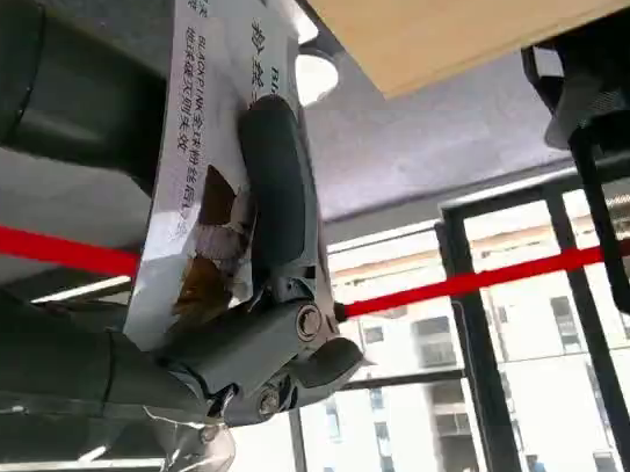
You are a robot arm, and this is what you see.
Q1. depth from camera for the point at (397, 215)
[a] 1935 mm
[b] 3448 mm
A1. [b]

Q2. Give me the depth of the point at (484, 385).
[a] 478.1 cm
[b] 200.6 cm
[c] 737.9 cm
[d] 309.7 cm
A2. [d]

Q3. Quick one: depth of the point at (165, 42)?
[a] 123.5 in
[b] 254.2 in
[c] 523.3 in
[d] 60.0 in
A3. [d]

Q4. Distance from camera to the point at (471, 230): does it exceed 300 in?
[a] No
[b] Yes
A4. [a]

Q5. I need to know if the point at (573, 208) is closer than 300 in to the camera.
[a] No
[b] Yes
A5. [b]

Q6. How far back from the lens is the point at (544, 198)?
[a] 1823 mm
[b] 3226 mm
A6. [b]

